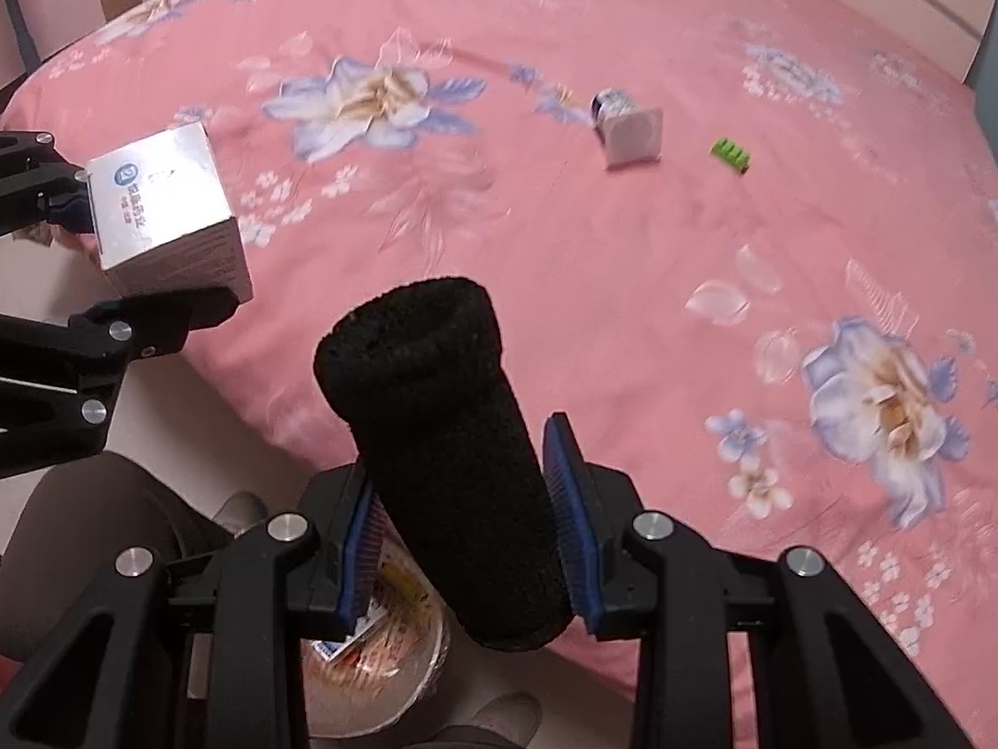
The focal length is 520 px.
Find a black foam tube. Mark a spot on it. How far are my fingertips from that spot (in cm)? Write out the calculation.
Where the fingertips would meet: pixel (471, 448), depth ≈ 12.9 cm
Black foam tube: pixel (410, 366), depth ≈ 7.7 cm
Forward = object depth - fingertip depth = 7.7 - 12.9 = -5.2 cm
Right of the fingertips ≈ -1.0 cm
Down from the fingertips ≈ -2.7 cm
Total distance = sqrt(forward^2 + right^2 + down^2) = sqrt((-5.2)^2 + (-1.0)^2 + (-2.7)^2) = 5.9 cm
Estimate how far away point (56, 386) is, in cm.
10.8
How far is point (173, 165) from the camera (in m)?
0.133
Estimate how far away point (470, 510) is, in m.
0.083
